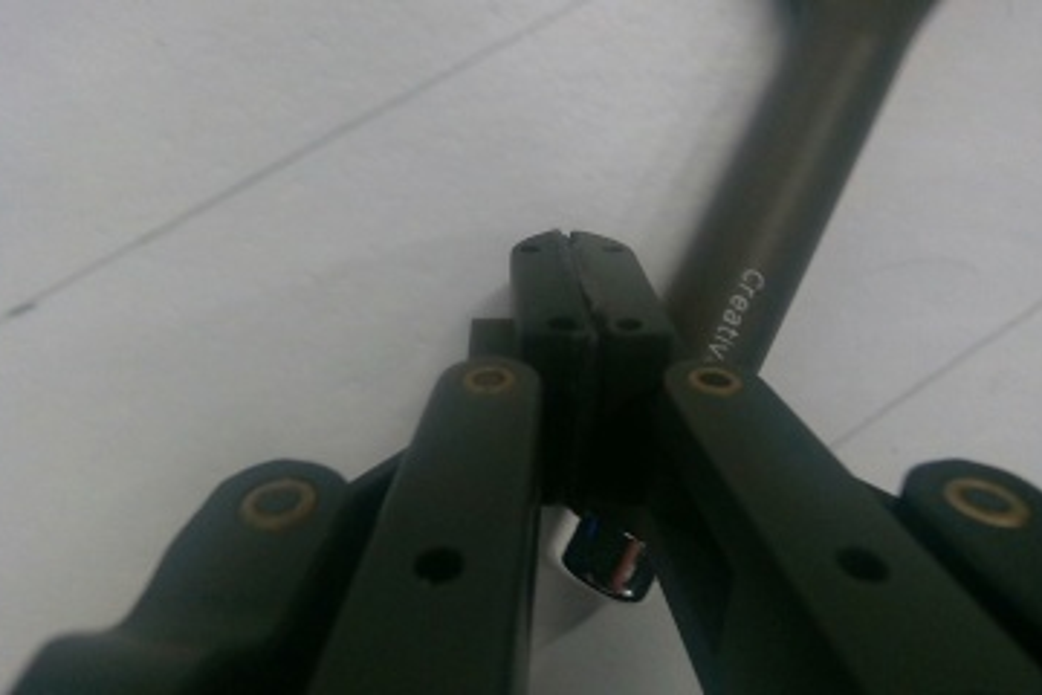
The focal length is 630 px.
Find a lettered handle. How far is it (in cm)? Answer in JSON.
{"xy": [782, 189], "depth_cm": 10.5}
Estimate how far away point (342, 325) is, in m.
0.106
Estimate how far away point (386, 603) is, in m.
0.051
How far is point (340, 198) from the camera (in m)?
0.106
